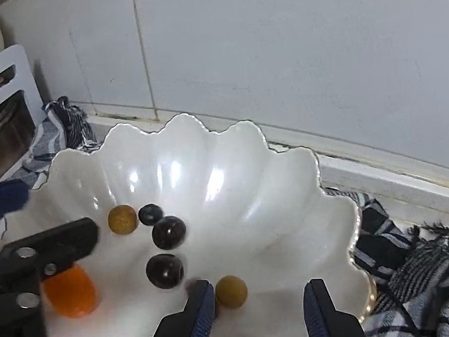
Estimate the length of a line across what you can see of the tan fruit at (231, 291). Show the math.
True size ~ 2.4 cm
Opposite edges: (231, 275), (231, 309)
Apparent size = 309 - 275 = 34 px
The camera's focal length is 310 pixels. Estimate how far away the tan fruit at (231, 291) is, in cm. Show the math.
Depth = focal length * true size / apparent size = 310 * 2.4 / 34 = 21.9 cm
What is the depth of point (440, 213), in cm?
25.4
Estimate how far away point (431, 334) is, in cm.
17.7
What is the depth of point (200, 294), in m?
0.104
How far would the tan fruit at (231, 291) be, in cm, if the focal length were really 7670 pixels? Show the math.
Depth = focal length * true size / apparent size = 7670 * 2.4 / 34 = 541.4 cm
